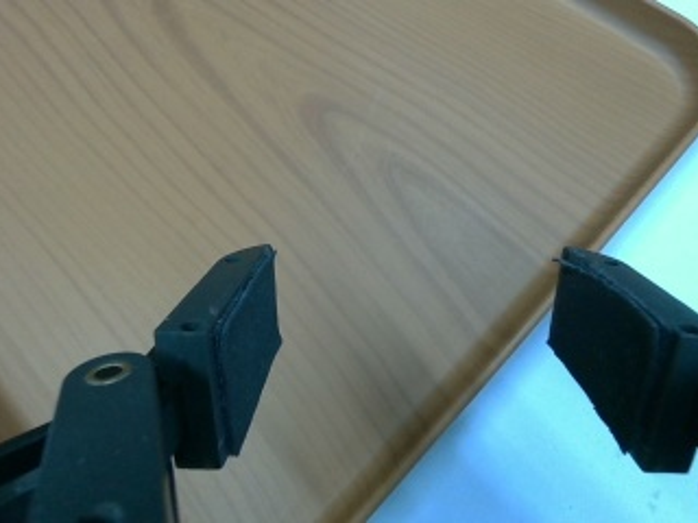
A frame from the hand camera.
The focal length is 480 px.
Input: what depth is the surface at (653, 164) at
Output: Close to 6.2 inches.
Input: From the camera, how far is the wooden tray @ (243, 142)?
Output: 6.9 inches, roughly.
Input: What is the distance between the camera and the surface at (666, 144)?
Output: 6.4 inches, roughly.
